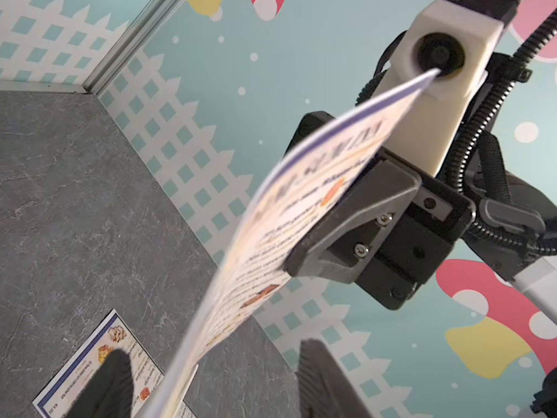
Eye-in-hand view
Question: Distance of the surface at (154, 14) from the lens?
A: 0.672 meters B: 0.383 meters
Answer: A

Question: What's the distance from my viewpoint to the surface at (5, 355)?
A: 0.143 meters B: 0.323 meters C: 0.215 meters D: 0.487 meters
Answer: B

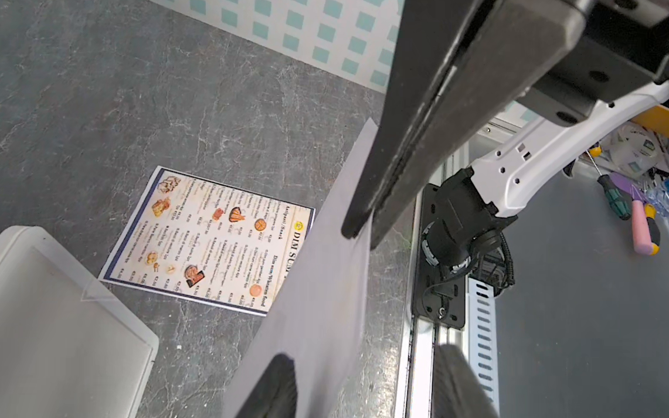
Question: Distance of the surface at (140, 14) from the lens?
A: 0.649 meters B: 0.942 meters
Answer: A

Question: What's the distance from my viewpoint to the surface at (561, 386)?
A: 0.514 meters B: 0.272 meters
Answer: A

